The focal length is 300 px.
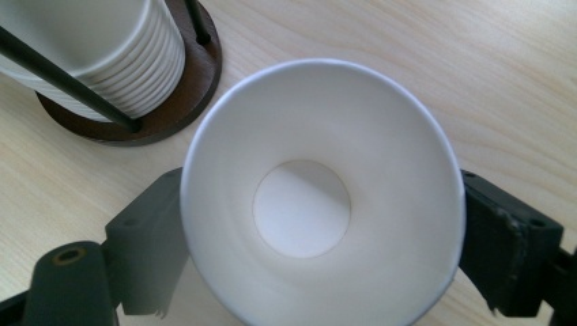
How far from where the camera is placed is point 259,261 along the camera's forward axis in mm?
99

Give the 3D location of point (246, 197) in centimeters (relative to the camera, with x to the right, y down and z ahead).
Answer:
(-1.9, 1.7, 14.2)

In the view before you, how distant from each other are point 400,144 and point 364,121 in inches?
0.53

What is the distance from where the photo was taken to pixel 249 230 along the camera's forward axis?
5.18 inches

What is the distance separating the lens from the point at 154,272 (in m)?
0.07

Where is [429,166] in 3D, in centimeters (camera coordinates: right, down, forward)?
(4.0, 0.1, 8.2)

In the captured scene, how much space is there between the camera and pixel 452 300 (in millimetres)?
156

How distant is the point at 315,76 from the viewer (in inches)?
3.19

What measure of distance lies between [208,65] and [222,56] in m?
0.02

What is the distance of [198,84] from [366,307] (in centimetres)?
14.2

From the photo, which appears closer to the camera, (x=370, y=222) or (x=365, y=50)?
(x=370, y=222)

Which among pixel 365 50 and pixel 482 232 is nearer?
pixel 482 232

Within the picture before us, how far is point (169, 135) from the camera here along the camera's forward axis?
0.557ft

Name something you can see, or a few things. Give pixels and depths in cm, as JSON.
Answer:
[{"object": "white paper cup", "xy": [320, 197], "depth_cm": 16.2}]

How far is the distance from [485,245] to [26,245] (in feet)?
0.69

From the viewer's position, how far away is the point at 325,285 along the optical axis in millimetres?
93

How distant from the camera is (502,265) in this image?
0.07 metres

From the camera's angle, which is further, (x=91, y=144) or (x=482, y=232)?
(x=91, y=144)
